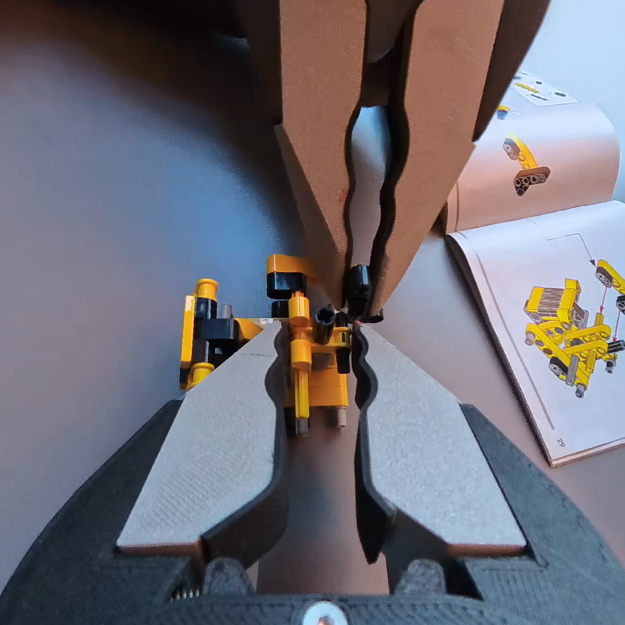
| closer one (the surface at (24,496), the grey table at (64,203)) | the surface at (24,496) |
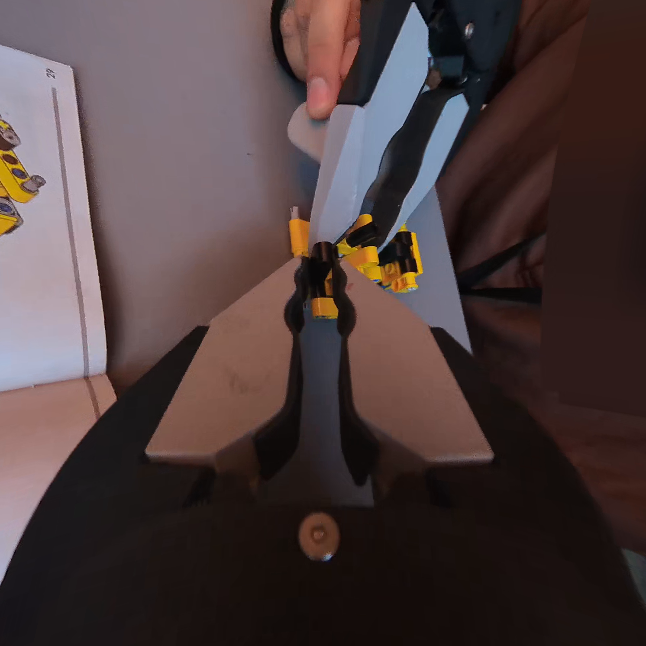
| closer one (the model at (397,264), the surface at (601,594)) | the surface at (601,594) |
